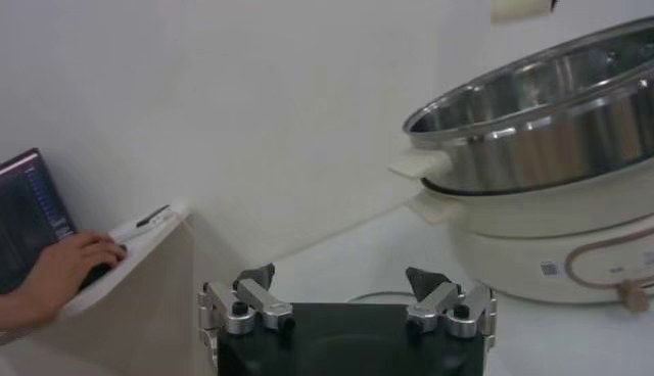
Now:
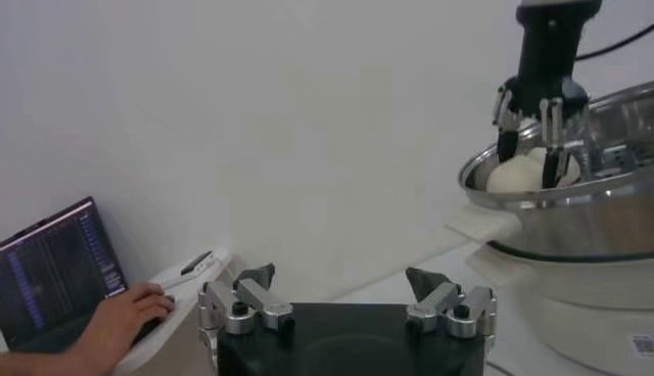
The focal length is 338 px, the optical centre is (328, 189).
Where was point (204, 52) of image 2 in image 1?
out of view
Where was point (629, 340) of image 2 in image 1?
[538, 266]
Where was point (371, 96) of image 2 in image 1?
[330, 48]
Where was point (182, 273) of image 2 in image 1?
[137, 225]
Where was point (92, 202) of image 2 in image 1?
[38, 154]
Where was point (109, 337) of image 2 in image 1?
[54, 280]
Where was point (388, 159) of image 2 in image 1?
[346, 114]
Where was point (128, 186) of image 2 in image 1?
[77, 137]
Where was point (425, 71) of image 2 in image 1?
[384, 24]
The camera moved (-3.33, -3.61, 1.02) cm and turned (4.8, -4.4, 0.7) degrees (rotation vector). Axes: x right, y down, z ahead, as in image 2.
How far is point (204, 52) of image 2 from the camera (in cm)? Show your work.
Match in image 1: out of view, so can't triangulate
Depth: about 67.5 cm
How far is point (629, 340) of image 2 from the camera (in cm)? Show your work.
Match in image 1: (538, 266)
Lens distortion: small
With the camera's turn undone = (538, 266) rotated by (-4.8, 4.4, -0.7) degrees = (583, 299)
Disparity in x = 583 - 629 = -46 px
Pixels from centre = 583 - 328 = 255 px
Depth = (focal length * move right - pixels from centre * move ahead) / disparity = (338 * (-3.33) - 255 * 1.02) / (-46) = (-1125.54 - 260.1) / (-46) = -1385.64 / (-46) = 30.1 cm
